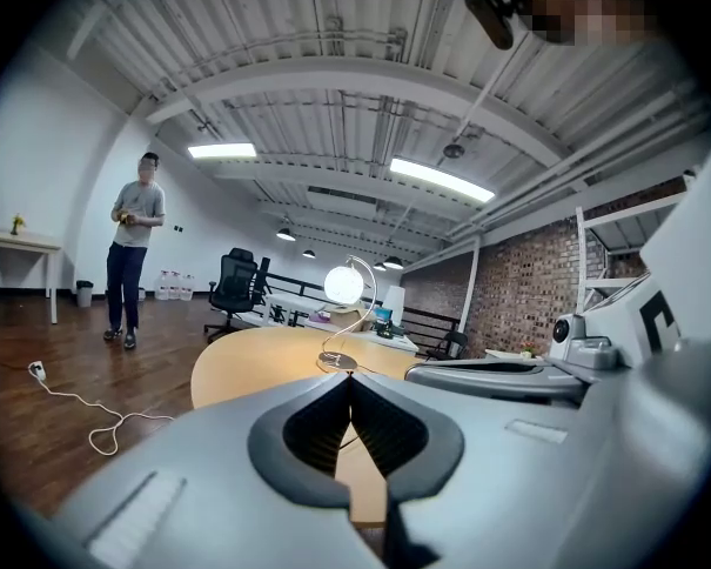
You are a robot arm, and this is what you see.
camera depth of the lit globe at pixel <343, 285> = 55 centimeters
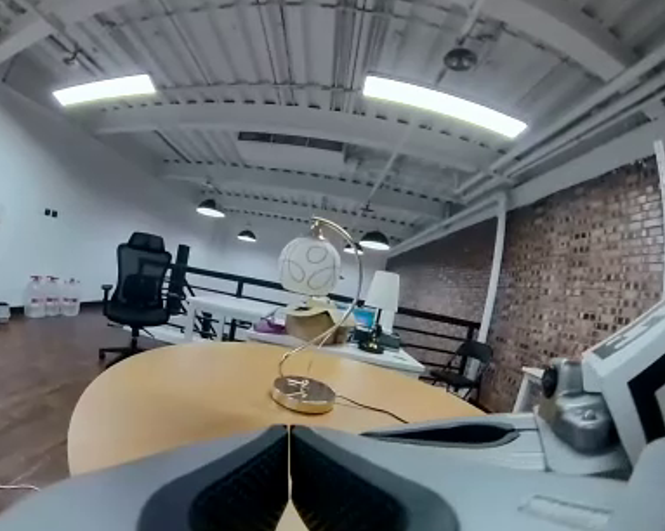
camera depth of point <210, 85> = 241 centimeters
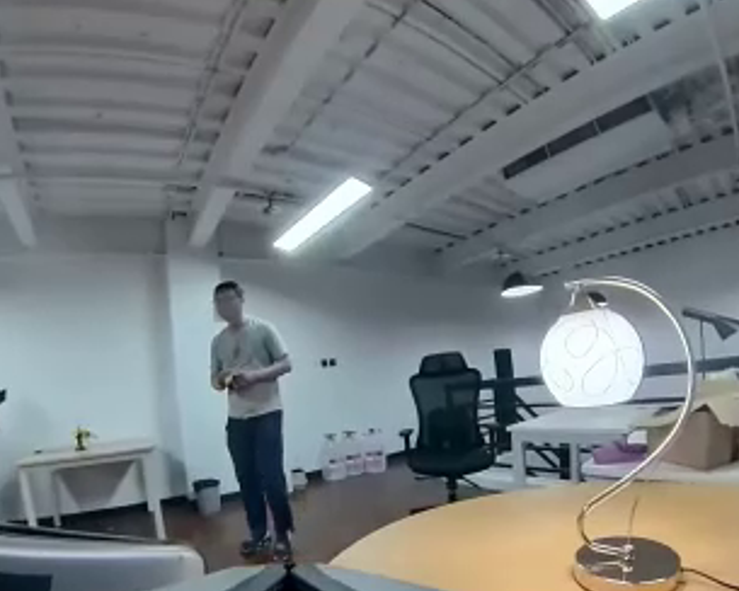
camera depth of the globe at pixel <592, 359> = 42 centimeters
